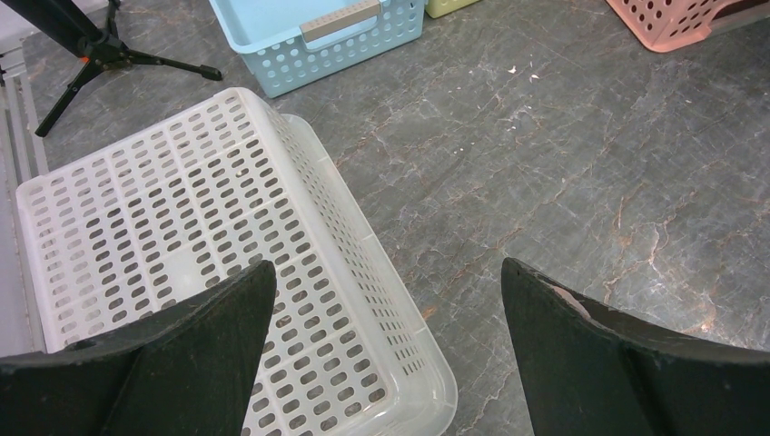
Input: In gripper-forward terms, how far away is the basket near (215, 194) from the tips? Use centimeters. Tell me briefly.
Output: Looking down the gripper's axis, the fingertips are behind the basket near (215, 194) by 11.3 cm.
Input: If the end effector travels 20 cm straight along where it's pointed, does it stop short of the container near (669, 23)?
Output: yes
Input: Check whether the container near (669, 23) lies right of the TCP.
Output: yes
